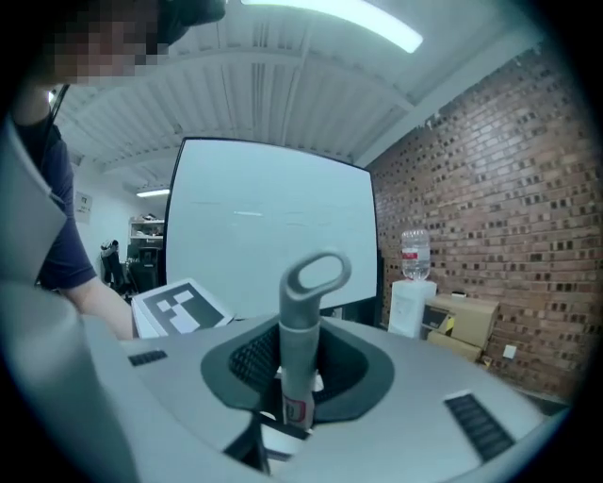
Looking at this photo, is the large white board at (274,227) or the spot at pixel (380,171) farther from where the picture was taken? Reply in plain English.
The spot at pixel (380,171), I'd say.
how far is the spot at pixel (416,325) from the large white board at (274,227) in real life
Reply in plain English.
About 133 cm.
Give the depth of the spot at pixel (260,226) relative to the camera. Reply in plain English.
Depth: 65 cm.
The spot at pixel (380,188) — depth? Reply in plain English.
177 cm.
closer to camera: the spot at pixel (416,325) or the spot at pixel (406,186)? Reply in plain English.
The spot at pixel (416,325) is nearer.
